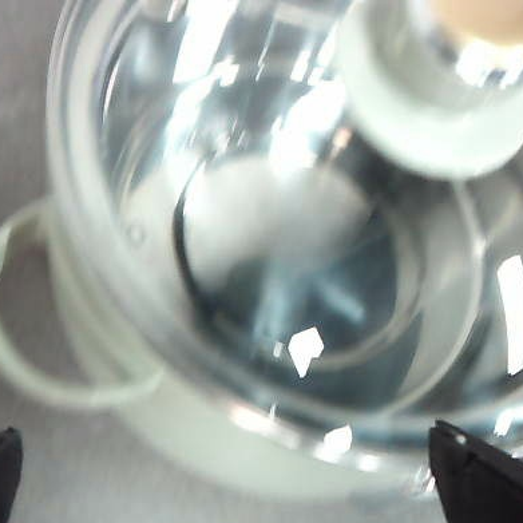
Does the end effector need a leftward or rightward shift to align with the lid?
Right.
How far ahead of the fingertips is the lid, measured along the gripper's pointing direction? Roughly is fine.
22 cm.
